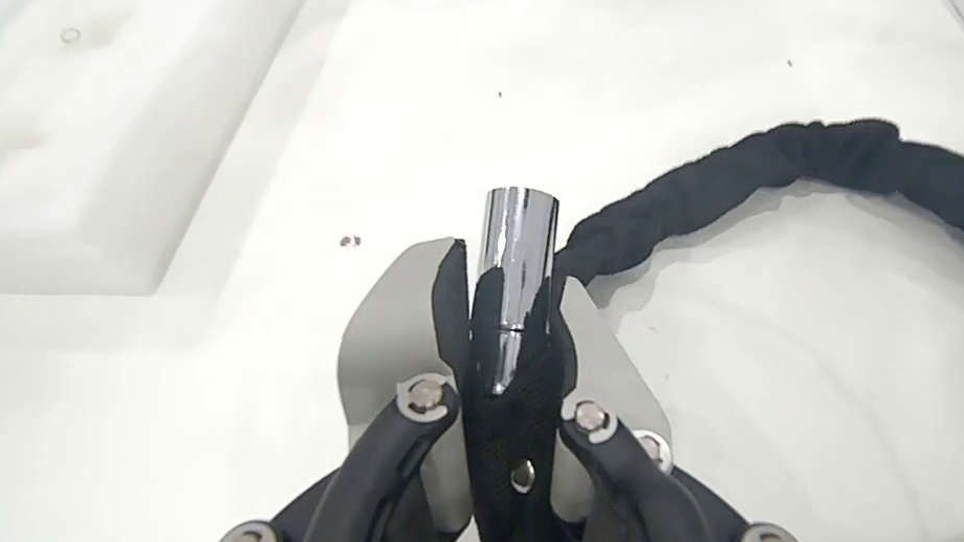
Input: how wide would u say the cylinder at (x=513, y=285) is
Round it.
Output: The width across the cylinder at (x=513, y=285) works out to 0.02 m.
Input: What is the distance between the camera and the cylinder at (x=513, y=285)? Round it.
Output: From the lens, the cylinder at (x=513, y=285) is about 0.12 m away.
